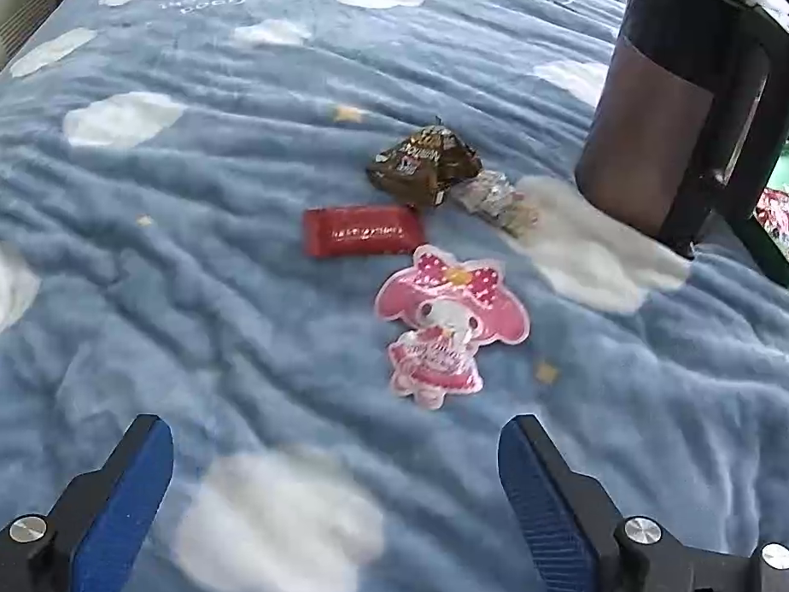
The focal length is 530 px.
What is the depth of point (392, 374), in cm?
32.4
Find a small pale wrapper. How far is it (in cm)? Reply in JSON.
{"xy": [495, 202], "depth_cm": 39.2}
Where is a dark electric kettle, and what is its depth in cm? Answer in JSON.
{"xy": [692, 93], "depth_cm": 28.6}
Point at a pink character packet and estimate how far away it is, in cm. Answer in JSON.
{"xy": [448, 325], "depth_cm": 33.1}
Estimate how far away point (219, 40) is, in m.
0.645
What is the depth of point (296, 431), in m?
0.303
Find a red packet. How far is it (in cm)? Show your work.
Position in the image: (365, 230)
Endpoints: (303, 234), (423, 227)
Size in the image = √((423 - 303)² + (234 - 227)²) = 120 px
Real size ≈ 8.9 cm
Distance = focal length × real size / size in the image = 530 × 8.9 / 120 = 39.3 cm
